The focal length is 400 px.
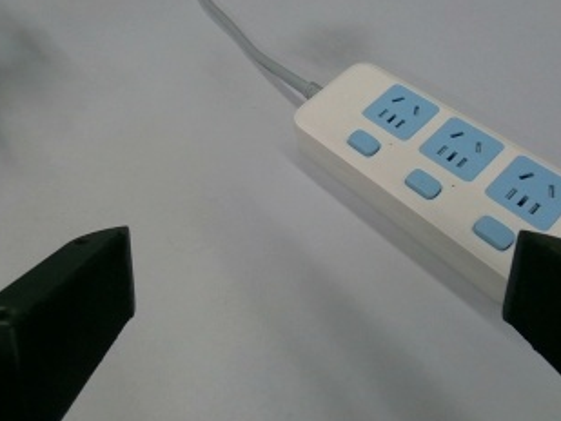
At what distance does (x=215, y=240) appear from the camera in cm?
24.6

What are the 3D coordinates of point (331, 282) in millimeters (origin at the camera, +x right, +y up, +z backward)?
(28, -40, -221)

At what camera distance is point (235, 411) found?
19.7cm

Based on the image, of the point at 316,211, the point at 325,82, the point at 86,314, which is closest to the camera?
the point at 86,314

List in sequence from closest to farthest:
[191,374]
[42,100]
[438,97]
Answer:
[191,374] → [438,97] → [42,100]

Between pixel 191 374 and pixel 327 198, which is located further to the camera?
pixel 327 198

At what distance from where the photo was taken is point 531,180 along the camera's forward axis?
0.671 feet

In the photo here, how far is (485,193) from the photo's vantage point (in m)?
0.20

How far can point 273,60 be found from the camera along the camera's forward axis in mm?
313

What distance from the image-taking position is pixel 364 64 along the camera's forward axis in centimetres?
26.1

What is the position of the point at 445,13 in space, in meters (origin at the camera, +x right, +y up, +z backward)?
(0.132, 0.158, -0.315)

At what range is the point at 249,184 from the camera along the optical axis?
0.26 m

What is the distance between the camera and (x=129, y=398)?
20.7 cm

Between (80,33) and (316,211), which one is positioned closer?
(316,211)

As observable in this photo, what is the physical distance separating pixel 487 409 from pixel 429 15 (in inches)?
11.21

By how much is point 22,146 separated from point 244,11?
0.722ft

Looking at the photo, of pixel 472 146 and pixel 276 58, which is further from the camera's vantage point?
pixel 276 58

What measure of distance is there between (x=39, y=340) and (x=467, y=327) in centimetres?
19.4

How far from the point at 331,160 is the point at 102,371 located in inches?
6.98

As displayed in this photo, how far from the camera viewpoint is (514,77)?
10.83 inches

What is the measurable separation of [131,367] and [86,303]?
0.535 feet

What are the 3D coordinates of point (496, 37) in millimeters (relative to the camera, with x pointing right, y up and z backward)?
(162, 130, -295)

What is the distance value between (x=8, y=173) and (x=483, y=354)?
13.49 inches
